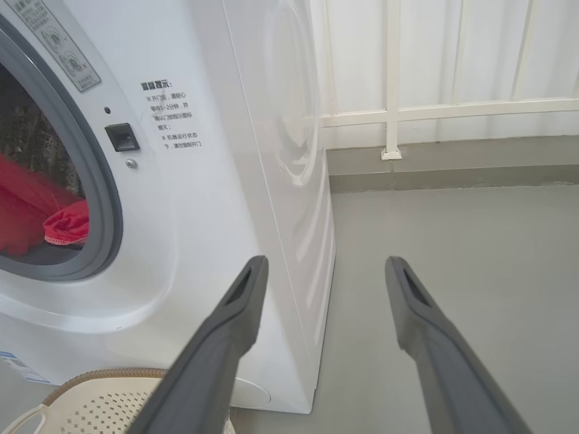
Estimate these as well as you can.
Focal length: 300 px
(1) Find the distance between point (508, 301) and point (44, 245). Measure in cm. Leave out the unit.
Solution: 84
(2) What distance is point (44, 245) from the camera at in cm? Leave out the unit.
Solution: 42
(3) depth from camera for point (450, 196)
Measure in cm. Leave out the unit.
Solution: 99
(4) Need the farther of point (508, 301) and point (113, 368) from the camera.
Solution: point (508, 301)
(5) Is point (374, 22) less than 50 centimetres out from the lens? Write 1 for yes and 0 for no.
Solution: 0
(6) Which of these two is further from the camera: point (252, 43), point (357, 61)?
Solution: point (357, 61)
